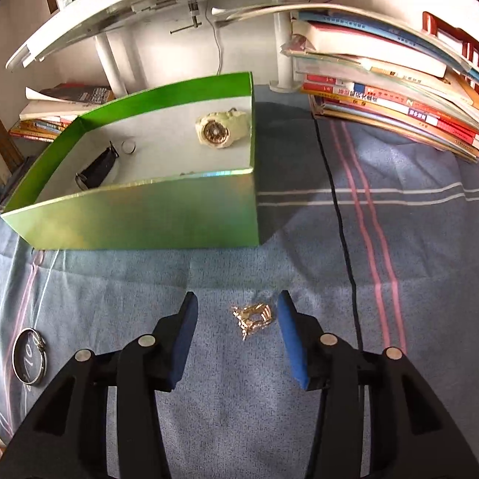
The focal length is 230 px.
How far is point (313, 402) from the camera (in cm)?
10.4
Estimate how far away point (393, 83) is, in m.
0.163
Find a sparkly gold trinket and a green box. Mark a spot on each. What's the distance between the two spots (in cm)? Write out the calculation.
Sparkly gold trinket: at (261, 310), depth ≈ 14.1 cm
Green box: at (192, 208), depth ≈ 13.2 cm
Gap in the image plane ≈ 7.7 cm
Depth gap = 14.1 - 13.2 = 0.9 cm
Distance = √(gap in the image plane² + depth gap²) = √(7.7² + 0.9²) = 7.8 cm
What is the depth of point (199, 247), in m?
0.170
